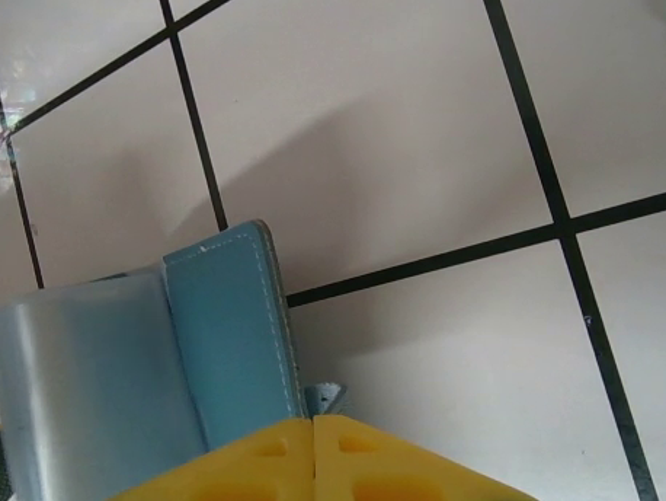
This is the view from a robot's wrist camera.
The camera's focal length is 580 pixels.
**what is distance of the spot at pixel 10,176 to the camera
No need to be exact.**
Somewhere near 238 mm.

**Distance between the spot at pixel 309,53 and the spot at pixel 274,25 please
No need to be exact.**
16 mm

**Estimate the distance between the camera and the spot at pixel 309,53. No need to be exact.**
I'd say 170 mm.

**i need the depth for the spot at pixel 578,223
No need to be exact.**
142 mm.

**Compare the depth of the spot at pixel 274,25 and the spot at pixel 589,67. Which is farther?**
The spot at pixel 274,25 lies farther out.

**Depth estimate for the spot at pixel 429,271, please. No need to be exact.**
Close to 159 mm.

